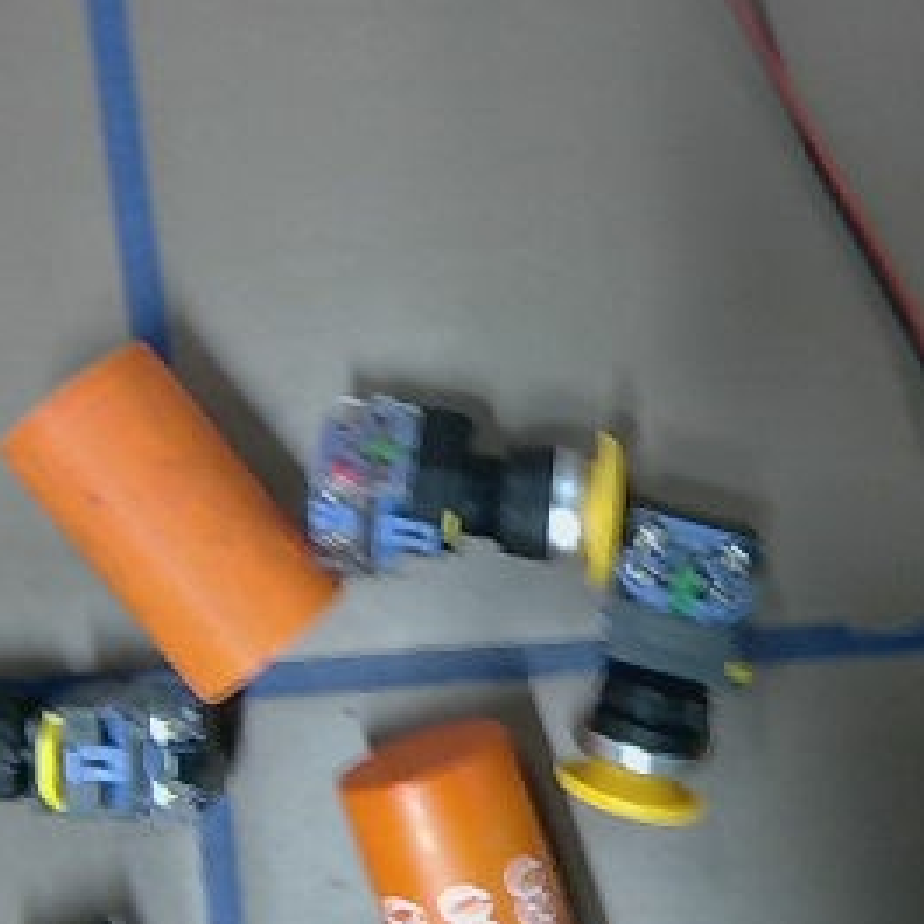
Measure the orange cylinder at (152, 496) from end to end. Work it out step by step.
Actual size ≈ 8.1 cm
Edges: (65, 387), (278, 652)
Size in the image = √((278 - 65)² + (652 - 387)²) = 340 px
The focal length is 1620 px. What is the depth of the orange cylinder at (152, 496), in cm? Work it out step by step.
Depth = focal length × actual size / size in the image = 1620 × 8.1 / 340 = 38.6 cm
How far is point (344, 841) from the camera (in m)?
0.450
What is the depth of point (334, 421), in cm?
40.6
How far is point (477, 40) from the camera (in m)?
0.415
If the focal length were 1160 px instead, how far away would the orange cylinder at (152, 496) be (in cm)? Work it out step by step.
Depth = focal length × actual size / size in the image = 1160 × 8.1 / 340 = 27.6 cm
